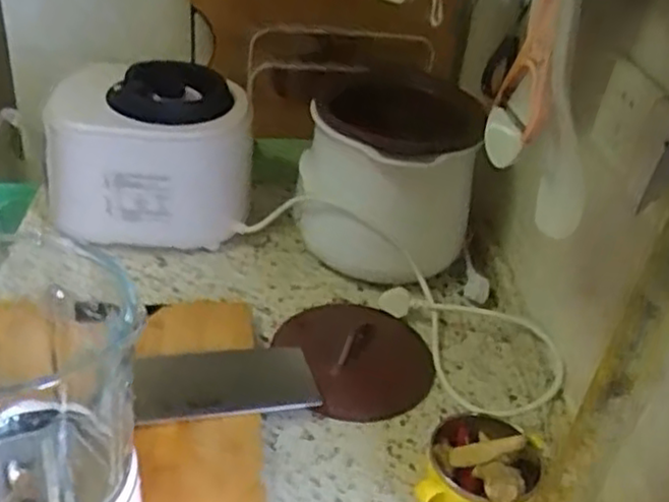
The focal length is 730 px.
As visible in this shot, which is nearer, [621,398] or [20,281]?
[621,398]

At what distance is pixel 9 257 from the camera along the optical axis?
75.9 centimetres

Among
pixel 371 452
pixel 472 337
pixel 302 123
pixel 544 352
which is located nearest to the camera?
pixel 371 452

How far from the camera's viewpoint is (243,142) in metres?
0.91

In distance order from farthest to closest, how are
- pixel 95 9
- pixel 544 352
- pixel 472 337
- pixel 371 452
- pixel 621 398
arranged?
1. pixel 95 9
2. pixel 472 337
3. pixel 544 352
4. pixel 371 452
5. pixel 621 398

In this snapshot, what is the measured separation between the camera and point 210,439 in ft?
2.09

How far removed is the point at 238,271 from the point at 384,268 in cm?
17.5

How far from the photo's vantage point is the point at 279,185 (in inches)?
40.49

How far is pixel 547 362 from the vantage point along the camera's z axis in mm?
746

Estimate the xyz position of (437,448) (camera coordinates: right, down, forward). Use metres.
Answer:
(0.089, 0.171, 0.633)

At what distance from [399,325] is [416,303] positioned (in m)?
0.03

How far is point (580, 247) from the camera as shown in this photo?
0.78m

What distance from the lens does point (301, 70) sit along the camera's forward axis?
1.01 meters

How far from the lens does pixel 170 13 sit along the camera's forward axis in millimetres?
1005

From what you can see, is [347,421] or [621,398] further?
[347,421]

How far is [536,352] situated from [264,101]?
0.61 metres

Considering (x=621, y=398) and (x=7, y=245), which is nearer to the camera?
(x=621, y=398)

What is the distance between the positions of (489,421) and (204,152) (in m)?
0.42

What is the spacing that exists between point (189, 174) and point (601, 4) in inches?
17.97

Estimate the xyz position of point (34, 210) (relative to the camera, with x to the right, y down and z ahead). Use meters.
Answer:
(-0.356, -0.048, 0.870)

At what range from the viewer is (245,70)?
102.2 centimetres

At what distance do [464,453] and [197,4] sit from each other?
2.310 feet

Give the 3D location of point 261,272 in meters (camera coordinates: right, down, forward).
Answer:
(-0.086, 0.026, 0.873)
